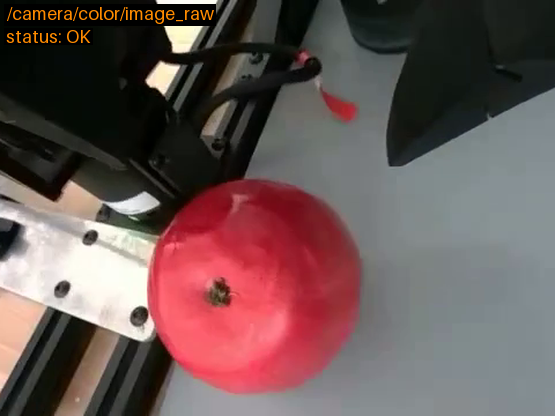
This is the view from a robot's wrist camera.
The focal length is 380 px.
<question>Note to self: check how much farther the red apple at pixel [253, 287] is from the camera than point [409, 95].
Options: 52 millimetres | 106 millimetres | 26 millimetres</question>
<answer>26 millimetres</answer>
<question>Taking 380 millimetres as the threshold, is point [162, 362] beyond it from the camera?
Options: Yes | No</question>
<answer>No</answer>
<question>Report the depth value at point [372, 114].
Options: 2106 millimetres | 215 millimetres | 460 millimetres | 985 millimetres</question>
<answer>215 millimetres</answer>
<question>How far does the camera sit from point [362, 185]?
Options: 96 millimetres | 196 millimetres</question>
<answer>196 millimetres</answer>
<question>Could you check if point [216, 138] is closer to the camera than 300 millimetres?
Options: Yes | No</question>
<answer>Yes</answer>
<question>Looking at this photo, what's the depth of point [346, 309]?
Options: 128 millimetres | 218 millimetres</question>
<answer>128 millimetres</answer>
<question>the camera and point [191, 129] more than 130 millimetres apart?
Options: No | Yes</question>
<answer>Yes</answer>
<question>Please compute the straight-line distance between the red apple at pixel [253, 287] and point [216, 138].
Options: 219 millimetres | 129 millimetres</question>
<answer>129 millimetres</answer>
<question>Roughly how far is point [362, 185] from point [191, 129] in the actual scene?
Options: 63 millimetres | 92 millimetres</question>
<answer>92 millimetres</answer>
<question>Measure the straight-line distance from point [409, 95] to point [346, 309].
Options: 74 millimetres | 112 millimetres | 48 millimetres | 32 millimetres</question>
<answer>74 millimetres</answer>
